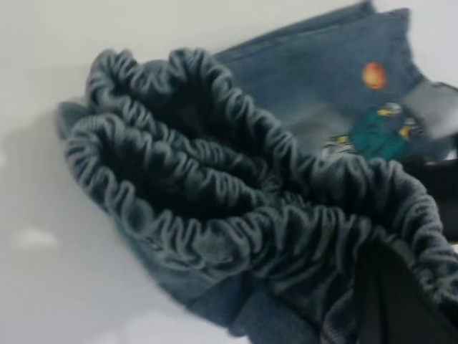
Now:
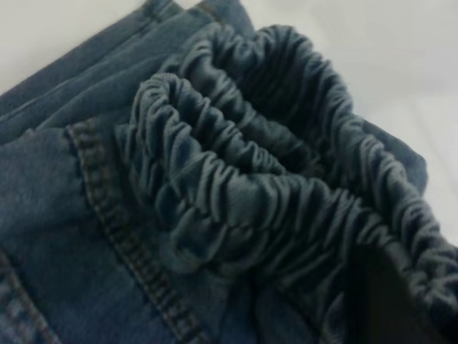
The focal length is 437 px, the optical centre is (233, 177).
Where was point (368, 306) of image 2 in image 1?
on the gripper
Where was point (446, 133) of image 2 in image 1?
out of view
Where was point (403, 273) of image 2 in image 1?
on the gripper
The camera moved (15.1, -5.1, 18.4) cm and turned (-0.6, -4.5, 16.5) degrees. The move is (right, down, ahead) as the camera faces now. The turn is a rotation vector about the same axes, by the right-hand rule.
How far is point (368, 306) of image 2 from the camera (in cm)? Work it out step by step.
Same point in image 1: it moves with the camera, so can't triangulate
Depth ≈ 9.6 cm
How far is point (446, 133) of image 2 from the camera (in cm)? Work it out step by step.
Same point in image 1: out of view, so can't triangulate
Depth ≈ 28.7 cm
